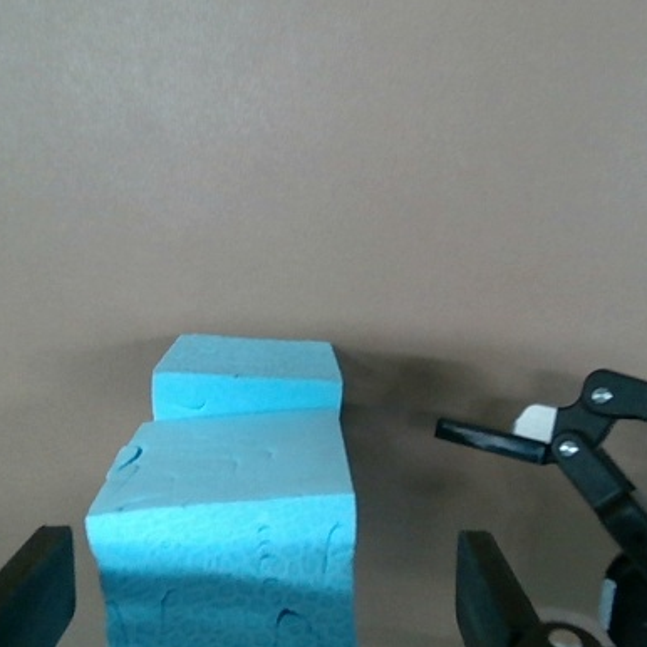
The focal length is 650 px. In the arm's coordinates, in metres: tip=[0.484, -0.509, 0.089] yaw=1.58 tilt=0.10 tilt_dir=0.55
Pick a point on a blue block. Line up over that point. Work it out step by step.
Blue block: at (223, 517)
Spot straight below the gripper: (267, 544)
Offset right in the image ≈ -0.008 m
Offset up in the image ≈ 0.023 m
Image right, in the arm's axes = (cos(yaw), sin(yaw)) = (cos(1.58), sin(1.58)) = (-0.009, 1.000)
Image up, in the arm's axes = (-sin(yaw), cos(yaw)) = (-1.000, -0.009)
Move = offset right × image right + offset up × image up = -0.008 × (-0.009, 1.000) + 0.023 × (-1.000, -0.009) = (-0.023, -0.008) m
Goal = tip + move = (0.484, -0.509) + (-0.023, -0.008) = (0.461, -0.517) m
Length of the move = √((-0.023)² + (-0.008)²) = 0.024 m
Lined up before moving (within 0.02 m)? 0.024 ≥ 0.02, so no
